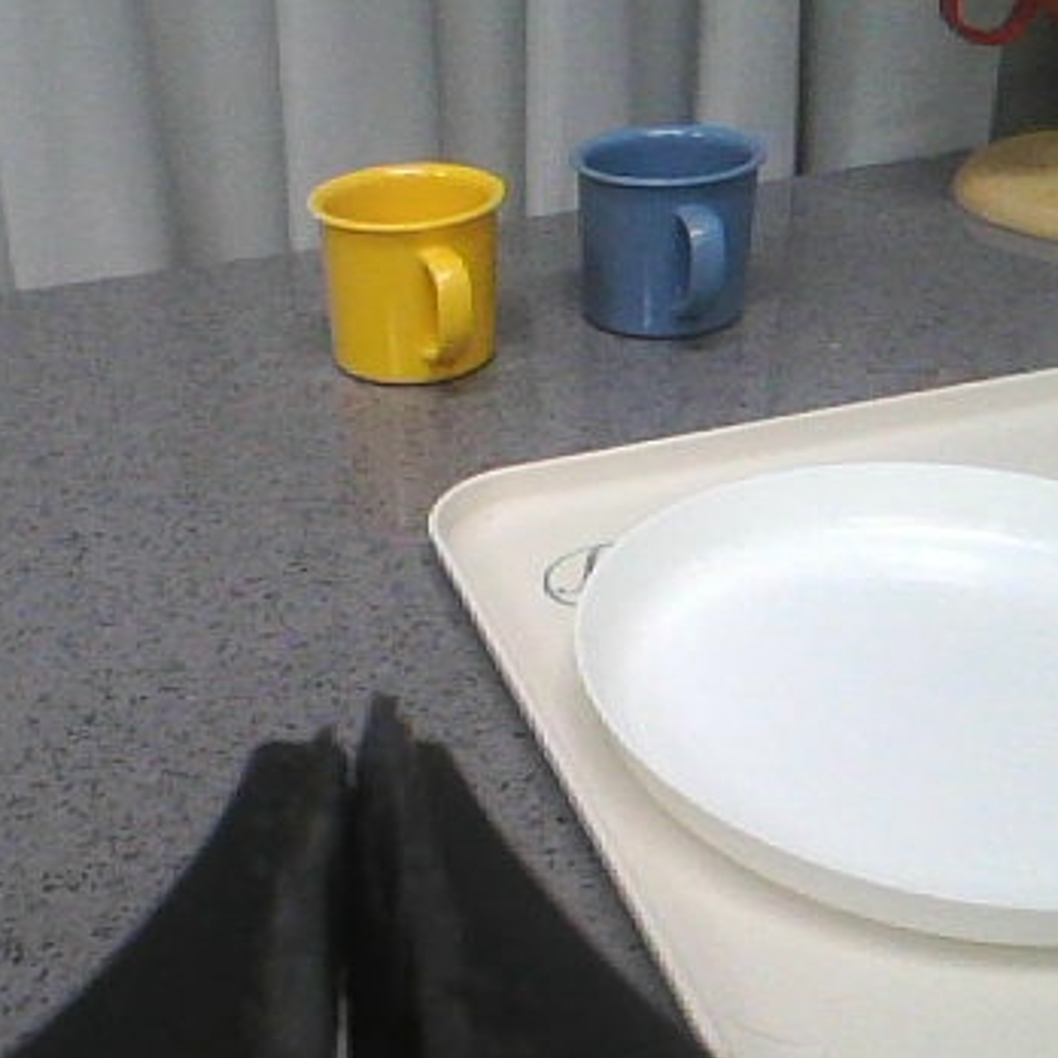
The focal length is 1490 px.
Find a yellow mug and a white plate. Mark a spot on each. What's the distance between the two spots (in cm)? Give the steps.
Yellow mug: pixel (411, 226), depth ≈ 55.8 cm
White plate: pixel (995, 706), depth ≈ 38.7 cm
Gap in the image plane ≈ 21.3 cm
Depth gap = 55.8 - 38.7 = 17.1 cm
Total distance = √(gap in the image plane² + depth gap²) = √(21.3² + 17.1²) = 27.3 cm
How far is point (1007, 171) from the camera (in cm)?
74.1
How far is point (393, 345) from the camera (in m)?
0.591
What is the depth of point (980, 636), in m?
0.414
